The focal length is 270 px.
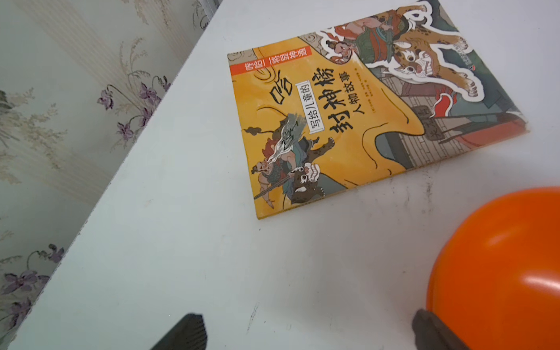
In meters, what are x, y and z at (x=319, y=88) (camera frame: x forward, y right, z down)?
(0.256, 0.040, -0.078)

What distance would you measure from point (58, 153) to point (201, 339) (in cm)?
29.1

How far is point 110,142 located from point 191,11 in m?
0.221

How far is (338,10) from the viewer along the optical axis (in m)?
0.325

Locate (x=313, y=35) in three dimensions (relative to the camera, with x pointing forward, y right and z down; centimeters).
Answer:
(28.2, 3.8, -13.9)

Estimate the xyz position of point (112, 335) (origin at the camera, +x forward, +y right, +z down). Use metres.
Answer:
(0.216, -0.122, 0.112)

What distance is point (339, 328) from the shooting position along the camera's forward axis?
173 mm

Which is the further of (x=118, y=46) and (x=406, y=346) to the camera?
(x=118, y=46)

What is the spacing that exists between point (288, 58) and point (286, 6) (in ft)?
0.411

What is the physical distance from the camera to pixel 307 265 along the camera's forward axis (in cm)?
19.7

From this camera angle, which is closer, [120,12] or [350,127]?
[350,127]

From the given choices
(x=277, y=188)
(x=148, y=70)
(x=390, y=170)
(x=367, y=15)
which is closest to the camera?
(x=390, y=170)

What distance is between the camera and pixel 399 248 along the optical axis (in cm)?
18.4

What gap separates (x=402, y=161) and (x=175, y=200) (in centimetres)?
20.3

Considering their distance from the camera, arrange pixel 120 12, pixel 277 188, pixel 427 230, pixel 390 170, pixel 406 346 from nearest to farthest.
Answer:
1. pixel 406 346
2. pixel 427 230
3. pixel 390 170
4. pixel 277 188
5. pixel 120 12

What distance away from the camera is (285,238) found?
8.33 inches

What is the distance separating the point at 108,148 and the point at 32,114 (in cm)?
7.6

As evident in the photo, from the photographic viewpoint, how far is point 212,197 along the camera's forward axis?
0.814ft

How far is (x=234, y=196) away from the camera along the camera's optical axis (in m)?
0.242

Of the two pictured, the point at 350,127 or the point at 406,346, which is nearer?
the point at 406,346

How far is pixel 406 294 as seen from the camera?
0.558 ft

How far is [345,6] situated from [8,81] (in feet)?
1.132

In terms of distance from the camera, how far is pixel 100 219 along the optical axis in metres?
0.271
